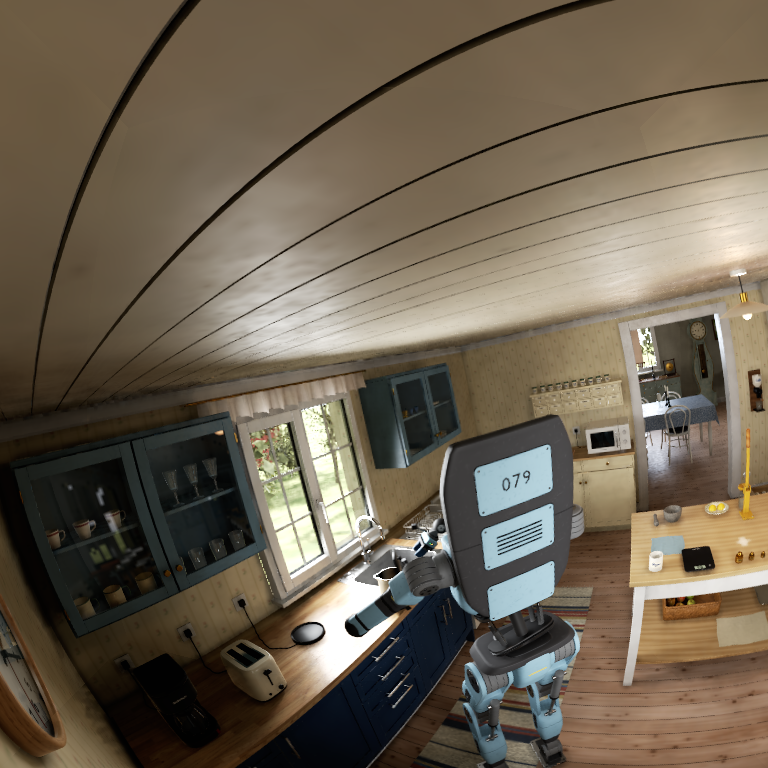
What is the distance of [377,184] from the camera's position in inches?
11.03

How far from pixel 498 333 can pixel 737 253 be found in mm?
2584

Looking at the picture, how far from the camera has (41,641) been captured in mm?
587

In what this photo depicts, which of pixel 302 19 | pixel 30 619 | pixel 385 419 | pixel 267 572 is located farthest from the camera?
pixel 385 419

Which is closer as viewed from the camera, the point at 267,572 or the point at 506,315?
the point at 506,315

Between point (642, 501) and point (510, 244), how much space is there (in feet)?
13.942

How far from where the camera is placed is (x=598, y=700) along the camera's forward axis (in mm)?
1406

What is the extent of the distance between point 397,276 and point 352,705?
1840 millimetres

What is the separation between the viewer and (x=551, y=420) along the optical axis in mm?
989

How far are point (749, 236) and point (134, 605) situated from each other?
2.285 m

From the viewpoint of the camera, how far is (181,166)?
185 millimetres

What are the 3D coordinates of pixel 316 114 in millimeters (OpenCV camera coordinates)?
(-39, -154, 176)

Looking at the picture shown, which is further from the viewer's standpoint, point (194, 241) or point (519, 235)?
point (519, 235)

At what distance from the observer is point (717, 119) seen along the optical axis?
0.568 ft

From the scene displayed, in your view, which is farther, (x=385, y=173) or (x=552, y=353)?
(x=552, y=353)

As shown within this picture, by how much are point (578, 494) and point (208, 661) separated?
11.655ft

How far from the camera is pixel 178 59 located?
0.104 m

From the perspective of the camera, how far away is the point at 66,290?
281mm

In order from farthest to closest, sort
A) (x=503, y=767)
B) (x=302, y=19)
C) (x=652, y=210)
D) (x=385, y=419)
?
(x=385, y=419)
(x=503, y=767)
(x=652, y=210)
(x=302, y=19)

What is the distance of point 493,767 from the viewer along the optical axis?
107.5 cm

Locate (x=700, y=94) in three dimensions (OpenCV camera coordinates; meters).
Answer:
(0.233, -0.213, 0.148)

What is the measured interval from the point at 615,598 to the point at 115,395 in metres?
3.500

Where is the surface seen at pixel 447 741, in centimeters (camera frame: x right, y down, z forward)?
(36.2, 204.0, 145.5)
